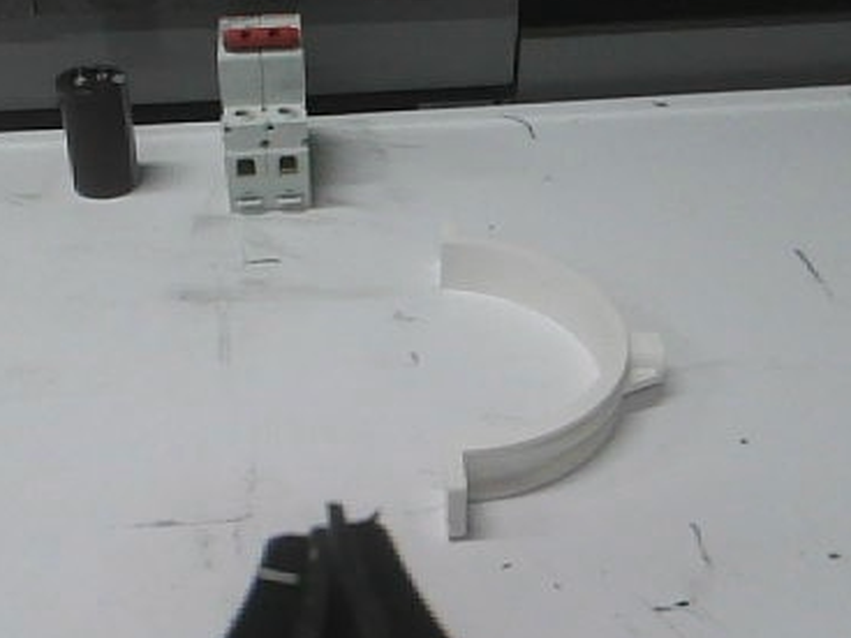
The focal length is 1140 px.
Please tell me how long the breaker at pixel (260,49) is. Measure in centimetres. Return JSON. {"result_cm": 7.9}
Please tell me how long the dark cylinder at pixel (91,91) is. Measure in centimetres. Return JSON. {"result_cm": 5.5}
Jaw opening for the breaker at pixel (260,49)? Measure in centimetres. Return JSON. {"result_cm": 3.4}
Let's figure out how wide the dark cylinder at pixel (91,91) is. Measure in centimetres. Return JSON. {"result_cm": 2.7}
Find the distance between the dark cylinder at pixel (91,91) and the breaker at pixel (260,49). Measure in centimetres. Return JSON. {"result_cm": 7.3}
